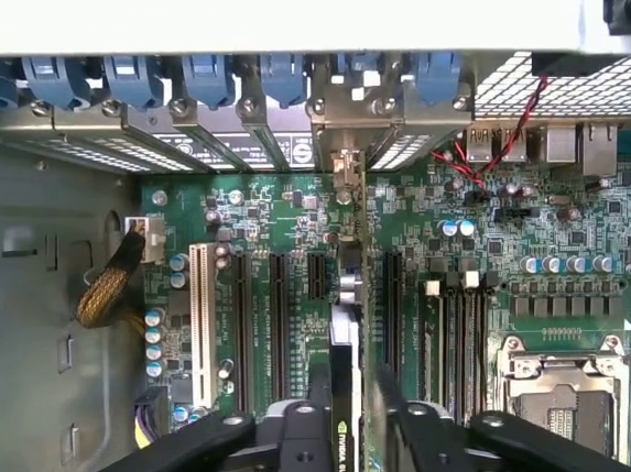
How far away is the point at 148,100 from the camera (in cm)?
12.0

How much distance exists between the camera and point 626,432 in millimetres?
236

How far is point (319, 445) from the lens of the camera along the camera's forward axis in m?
0.094

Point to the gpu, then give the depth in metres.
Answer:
[346,339], 0.168 metres

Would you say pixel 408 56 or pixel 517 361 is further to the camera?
pixel 517 361

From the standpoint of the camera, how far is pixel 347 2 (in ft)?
0.281

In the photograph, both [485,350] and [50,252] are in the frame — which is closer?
[50,252]

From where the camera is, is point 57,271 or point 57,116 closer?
point 57,116

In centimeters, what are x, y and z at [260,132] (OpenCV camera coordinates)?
(-1.8, -3.3, 14.1)

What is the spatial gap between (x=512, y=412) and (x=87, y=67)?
0.251 m

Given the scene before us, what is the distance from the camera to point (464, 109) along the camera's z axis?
4.98 inches

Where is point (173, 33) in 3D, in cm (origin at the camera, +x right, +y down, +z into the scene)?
(-2.8, -4.0, 8.7)

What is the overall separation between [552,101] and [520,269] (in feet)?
0.316

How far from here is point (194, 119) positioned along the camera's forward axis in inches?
5.09

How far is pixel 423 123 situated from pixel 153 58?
0.253 ft

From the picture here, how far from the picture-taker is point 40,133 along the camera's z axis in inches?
5.22

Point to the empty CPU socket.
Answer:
(556, 387)

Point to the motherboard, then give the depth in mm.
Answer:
(496, 241), 235 mm

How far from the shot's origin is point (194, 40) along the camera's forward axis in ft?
0.285

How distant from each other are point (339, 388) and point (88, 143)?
0.414 feet
